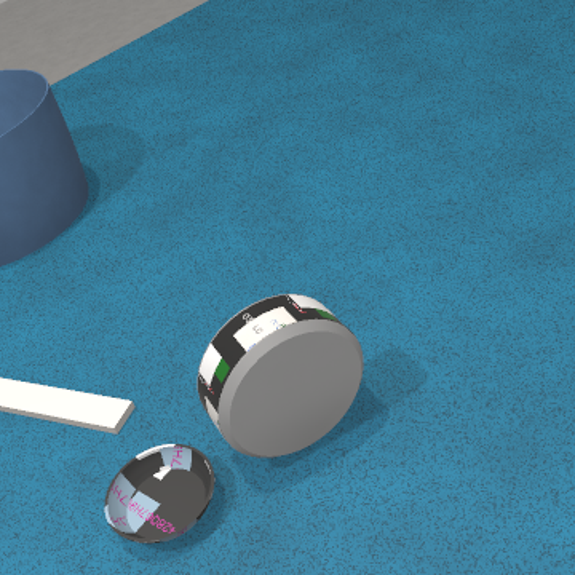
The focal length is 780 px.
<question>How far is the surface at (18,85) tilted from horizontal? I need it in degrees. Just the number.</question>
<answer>90</answer>
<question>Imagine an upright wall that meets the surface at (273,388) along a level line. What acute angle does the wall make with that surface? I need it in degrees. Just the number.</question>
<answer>0</answer>
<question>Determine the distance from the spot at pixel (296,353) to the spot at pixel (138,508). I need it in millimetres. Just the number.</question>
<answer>124</answer>
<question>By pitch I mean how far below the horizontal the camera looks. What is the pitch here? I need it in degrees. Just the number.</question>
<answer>39</answer>
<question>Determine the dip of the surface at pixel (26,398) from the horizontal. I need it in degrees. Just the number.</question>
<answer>0</answer>
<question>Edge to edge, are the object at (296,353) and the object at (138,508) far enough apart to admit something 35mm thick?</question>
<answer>No.</answer>
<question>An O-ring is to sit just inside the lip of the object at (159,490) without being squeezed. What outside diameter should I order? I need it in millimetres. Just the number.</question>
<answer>57</answer>
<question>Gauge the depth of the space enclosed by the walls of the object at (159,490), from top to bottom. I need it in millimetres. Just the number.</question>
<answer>11</answer>
